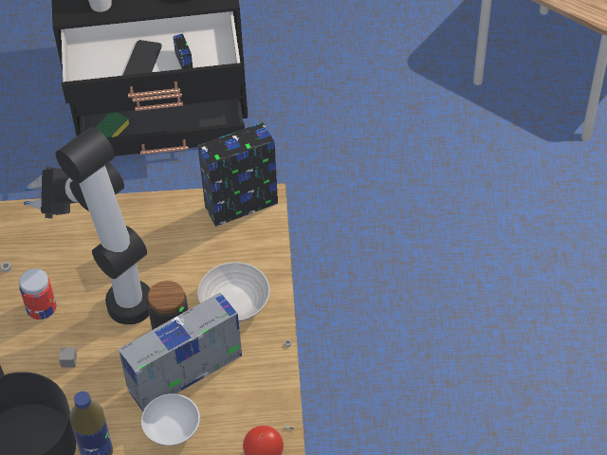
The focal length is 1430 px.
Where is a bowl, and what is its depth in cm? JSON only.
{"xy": [237, 287], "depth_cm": 300.4}
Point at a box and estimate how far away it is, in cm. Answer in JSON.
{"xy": [238, 173], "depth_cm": 300.8}
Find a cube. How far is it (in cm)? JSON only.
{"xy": [67, 356], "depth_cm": 287.8}
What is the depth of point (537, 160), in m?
4.169
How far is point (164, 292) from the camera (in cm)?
283.3
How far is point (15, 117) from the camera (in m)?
4.315
